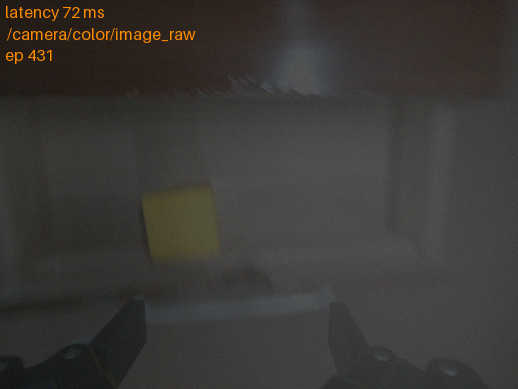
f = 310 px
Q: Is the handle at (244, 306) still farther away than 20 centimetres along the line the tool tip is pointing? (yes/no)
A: no
